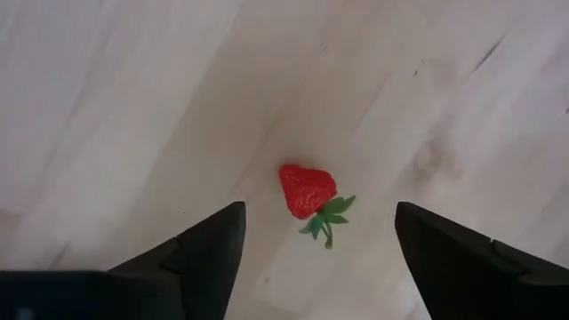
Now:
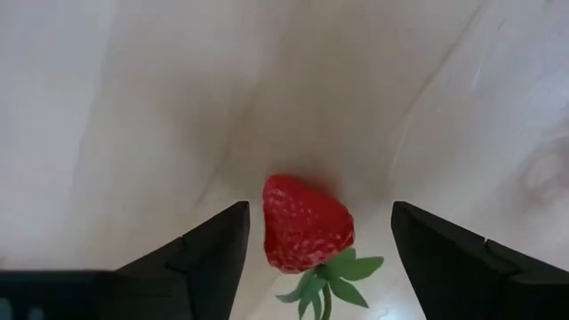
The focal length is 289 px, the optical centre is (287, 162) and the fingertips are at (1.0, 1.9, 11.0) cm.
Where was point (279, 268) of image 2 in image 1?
[297, 216]
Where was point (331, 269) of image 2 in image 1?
[326, 210]
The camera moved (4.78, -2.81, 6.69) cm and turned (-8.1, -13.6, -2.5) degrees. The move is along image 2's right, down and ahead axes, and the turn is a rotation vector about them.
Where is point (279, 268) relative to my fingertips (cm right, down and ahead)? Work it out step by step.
Same point in image 1: (297, 216)
Lens distortion: small
Without the rotation = (297, 216) rotated by (8.1, 13.6, 2.5) degrees = (365, 177)
Disparity in y = 177 - 268 = -91 px
Pixels from centre = 177 - 162 = 15 px
Depth = (focal length * move down - pixels from centre * move ahead) / disparity = (289 * (-2.81) - 15 * 6.69) / (-91) = (-812.09 - 100.35) / (-91) = -912.44 / (-91) = 10.0 cm
Right of the camera = (x - centre x) * depth / focal length = (279 - 287) * 10.0 / 289 = -0.3 cm
Down from the camera = (y - centre y) * depth / focal length = (268 - 162) * 10.0 / 289 = 3.7 cm
Offset = (right, down, depth) - fingertips = (-0.3, 3.7, 10.0) - (1.0, 1.9, 11.0) = (-1.3, 1.8, -1.0) cm
Between the fingers? maybe
